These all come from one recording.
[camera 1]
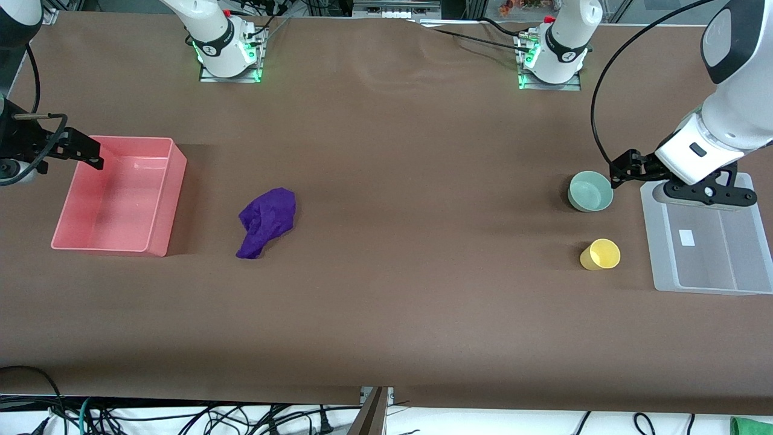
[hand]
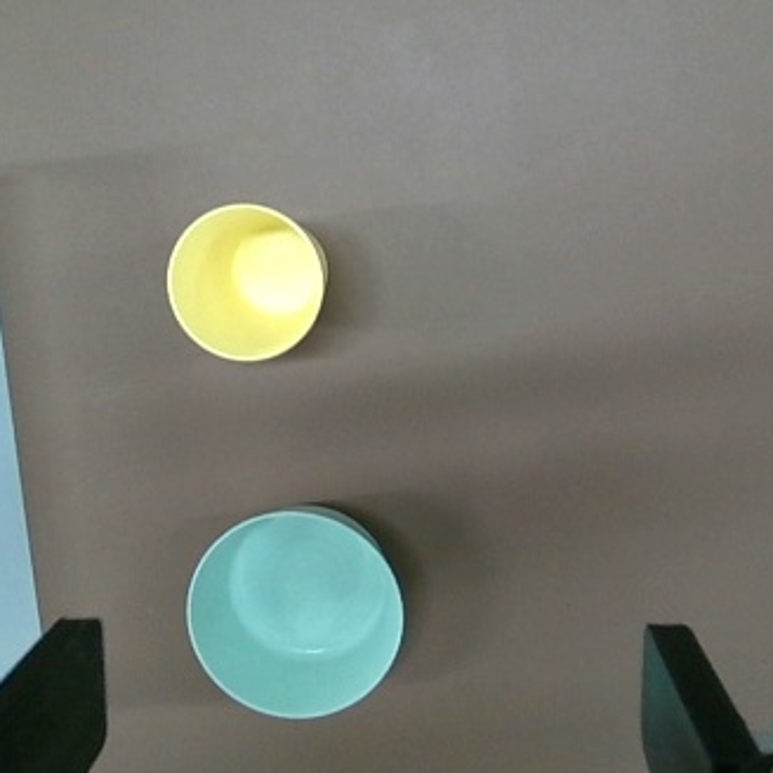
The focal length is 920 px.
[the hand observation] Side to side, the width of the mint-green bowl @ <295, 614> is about 12 cm.
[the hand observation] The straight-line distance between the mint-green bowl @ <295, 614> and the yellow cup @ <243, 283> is 20 cm.
